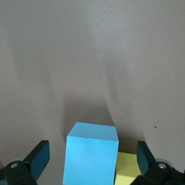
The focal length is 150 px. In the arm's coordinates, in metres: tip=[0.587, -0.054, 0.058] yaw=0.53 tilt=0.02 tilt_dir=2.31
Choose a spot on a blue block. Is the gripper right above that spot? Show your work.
Blue block: pixel (91, 154)
Where the gripper would land: (93, 149)
Gap right in the picture ~ -0.001 m
Gap up in the picture ~ -0.006 m
Picture right, in the arm's axes = (cos(yaw), sin(yaw)) = (cos(0.53), sin(0.53)) = (0.863, 0.506)
Picture up, in the arm's axes = (-sin(yaw), cos(yaw)) = (-0.506, 0.863)
Move = gap right * picture right + gap up * picture up = -0.001 * (0.863, 0.506) + (-0.006) * (-0.506, 0.863) = (0.002, -0.006) m
New position = tip + move = (0.587, -0.054) + (0.002, -0.006) = (0.589, -0.060) m
Distance to move = sqrt(0.002**2 + (-0.006)**2) = 0.006 m
Lined up (within 0.02 m)? 0.006 < 0.02, so yes
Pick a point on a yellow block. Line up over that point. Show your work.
Yellow block: pixel (127, 171)
Where the gripper would land: (93, 149)
Gap right in the picture ~ 0.041 m
Gap up in the picture ~ -0.038 m
Picture right, in the arm's axes = (cos(yaw), sin(yaw)) = (cos(0.53), sin(0.53)) = (0.863, 0.506)
Picture up, in the arm's axes = (-sin(yaw), cos(yaw)) = (-0.506, 0.863)
Move = gap right * picture right + gap up * picture up = 0.041 * (0.863, 0.506) + (-0.038) * (-0.506, 0.863) = (0.055, -0.012) m
New position = tip + move = (0.587, -0.054) + (0.055, -0.012) = (0.642, -0.066) m
Distance to move = sqrt(0.055**2 + (-0.012)**2) = 0.056 m
Lined up before moving (within 0.02 m)? 0.056 >= 0.02, so no
